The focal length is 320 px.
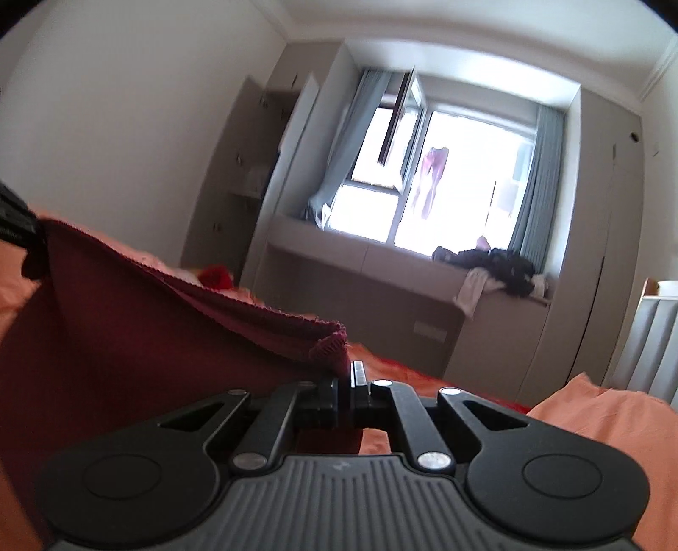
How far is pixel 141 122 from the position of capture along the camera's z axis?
1.362 m

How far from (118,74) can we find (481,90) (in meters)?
2.657

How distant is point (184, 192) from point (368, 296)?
1.527 m

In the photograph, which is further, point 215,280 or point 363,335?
point 363,335

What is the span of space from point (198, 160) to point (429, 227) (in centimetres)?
186.7

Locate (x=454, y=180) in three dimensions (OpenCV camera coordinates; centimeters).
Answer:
(97.2, -101.8, 246.8)

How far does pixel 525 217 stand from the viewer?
194.2 cm

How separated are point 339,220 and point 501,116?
1.664 metres

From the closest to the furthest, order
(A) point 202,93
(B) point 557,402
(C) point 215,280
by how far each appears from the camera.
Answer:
(B) point 557,402 < (C) point 215,280 < (A) point 202,93

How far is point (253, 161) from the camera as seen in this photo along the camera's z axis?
7.637ft

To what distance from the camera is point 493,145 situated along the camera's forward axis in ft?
7.619

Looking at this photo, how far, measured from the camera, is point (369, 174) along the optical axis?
251.2cm

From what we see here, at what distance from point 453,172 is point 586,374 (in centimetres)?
194.0

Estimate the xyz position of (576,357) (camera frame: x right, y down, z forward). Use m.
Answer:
(1.338, 0.340, 1.407)

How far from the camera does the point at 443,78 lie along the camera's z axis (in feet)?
7.028

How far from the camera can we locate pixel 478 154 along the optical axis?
7.843 feet

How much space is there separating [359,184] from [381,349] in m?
1.355

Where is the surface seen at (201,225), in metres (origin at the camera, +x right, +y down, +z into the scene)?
(-1.034, -0.531, 2.109)

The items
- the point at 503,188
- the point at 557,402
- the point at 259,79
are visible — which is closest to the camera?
the point at 557,402

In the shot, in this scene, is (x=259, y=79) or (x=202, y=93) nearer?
(x=202, y=93)

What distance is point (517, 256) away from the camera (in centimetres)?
162.6

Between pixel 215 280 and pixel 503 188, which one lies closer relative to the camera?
pixel 215 280

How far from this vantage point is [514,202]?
222.6 centimetres
